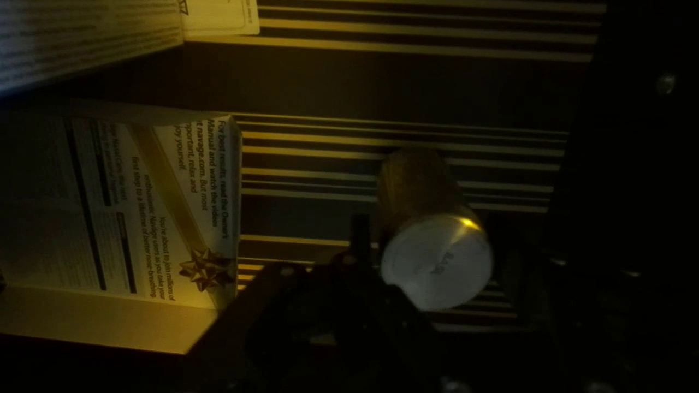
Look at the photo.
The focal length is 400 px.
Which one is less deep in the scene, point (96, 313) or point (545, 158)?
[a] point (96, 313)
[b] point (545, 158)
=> b
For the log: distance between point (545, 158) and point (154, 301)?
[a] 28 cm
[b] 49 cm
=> a
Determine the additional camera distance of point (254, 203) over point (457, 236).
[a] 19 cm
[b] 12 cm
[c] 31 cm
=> b
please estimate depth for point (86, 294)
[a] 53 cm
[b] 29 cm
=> b
